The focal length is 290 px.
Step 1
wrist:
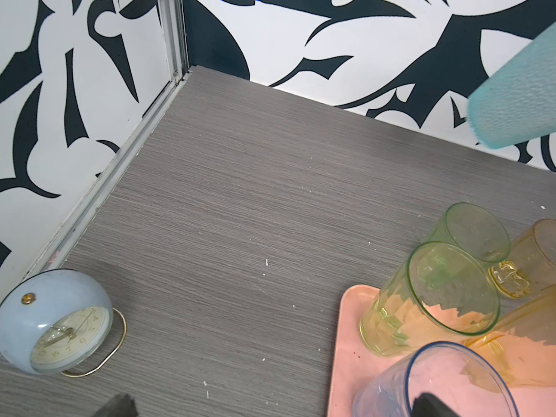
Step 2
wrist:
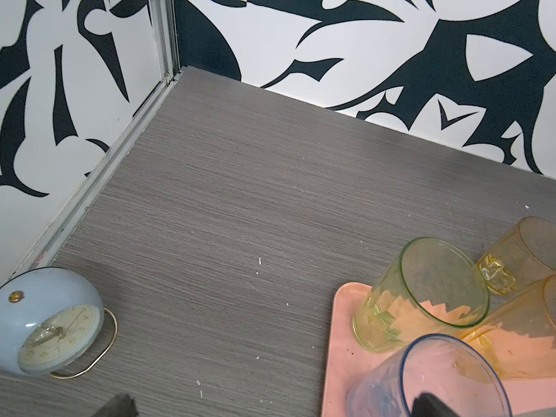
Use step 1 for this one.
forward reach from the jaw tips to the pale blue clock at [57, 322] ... 5.4 inches
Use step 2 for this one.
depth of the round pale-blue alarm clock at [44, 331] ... 9.8 inches
